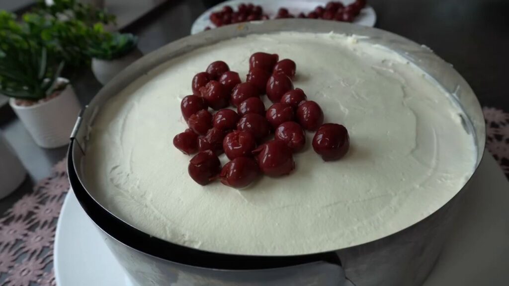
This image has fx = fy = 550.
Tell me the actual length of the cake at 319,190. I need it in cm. My estimate is 25.2 centimetres.
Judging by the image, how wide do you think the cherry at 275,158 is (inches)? About 0.9 inches, judging by the image.
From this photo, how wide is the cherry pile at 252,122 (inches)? It measures about 4.3 inches.
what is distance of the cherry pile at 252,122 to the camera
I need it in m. Estimated at 0.352 metres.
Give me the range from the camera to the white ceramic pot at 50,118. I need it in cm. It's about 52.5 centimetres away.
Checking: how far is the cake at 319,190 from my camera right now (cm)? Its depth is about 33.9 centimetres.
